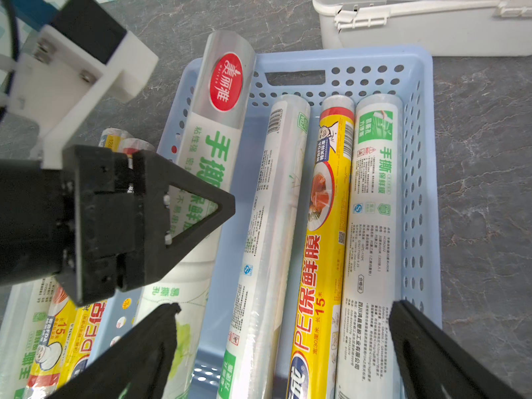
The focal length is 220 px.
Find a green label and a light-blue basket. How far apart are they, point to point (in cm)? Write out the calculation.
Green label: pixel (376, 122), depth ≈ 22.6 cm
Light-blue basket: pixel (356, 72), depth ≈ 23.0 cm
Offset in the image plane ≈ 5.2 cm
Depth offset = 23.0 - 22.6 = 0.4 cm
Distance = √(offset in the image plane² + depth offset²) = √(5.2² + 0.4²) = 5.2 cm
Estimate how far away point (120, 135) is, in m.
0.33
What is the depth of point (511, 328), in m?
0.19
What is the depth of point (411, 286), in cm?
17.5
